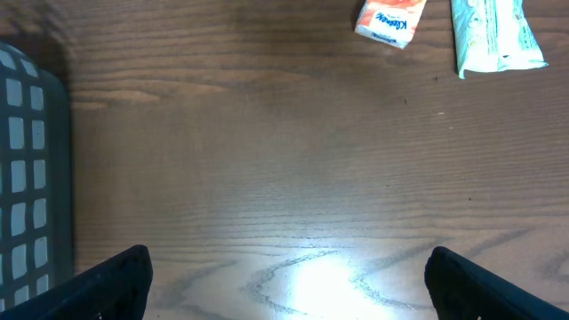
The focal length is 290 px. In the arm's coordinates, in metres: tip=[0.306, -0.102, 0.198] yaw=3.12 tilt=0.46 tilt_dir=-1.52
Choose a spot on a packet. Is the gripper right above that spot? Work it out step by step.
Packet: at (496, 44)
Going straight down, the gripper lands at: (293, 193)
Error right in the picture ≈ 0.191 m
Error up in the picture ≈ 0.146 m
Picture right, in the arm's axes = (cos(yaw), sin(yaw)) = (cos(3.12), sin(3.12)) = (-1.000, 0.022)
Picture up, in the arm's axes = (-sin(yaw), cos(yaw)) = (-0.022, -1.000)
Move = error right × picture right + error up × picture up = 0.191 × (-1.000, 0.022) + 0.146 × (-0.022, -1.000) = (-0.194, -0.142) m
New position = tip + move = (0.306, -0.102) + (-0.194, -0.142) = (0.112, -0.244) m
Length of the move = √((-0.194)² + (-0.142)²) = 0.240 m
Lined up (within 0.02 m)? 0.240 ≥ 0.02, so no
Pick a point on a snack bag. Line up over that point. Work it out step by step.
Snack bag: at (388, 20)
Going straight down, the gripper lands at: (293, 193)
Error right in the picture ≈ 0.086 m
Error up in the picture ≈ 0.165 m
Picture right, in the arm's axes = (cos(yaw), sin(yaw)) = (cos(3.12), sin(3.12)) = (-1.000, 0.022)
Picture up, in the arm's axes = (-sin(yaw), cos(yaw)) = (-0.022, -1.000)
Move = error right × picture right + error up × picture up = 0.086 × (-1.000, 0.022) + 0.165 × (-0.022, -1.000) = (-0.090, -0.163) m
New position = tip + move = (0.306, -0.102) + (-0.090, -0.163) = (0.216, -0.265) m
Length of the move = √((-0.090)² + (-0.163)²) = 0.186 m
Lined up before the move (within 0.02 m)? 0.186 ≥ 0.02, so no
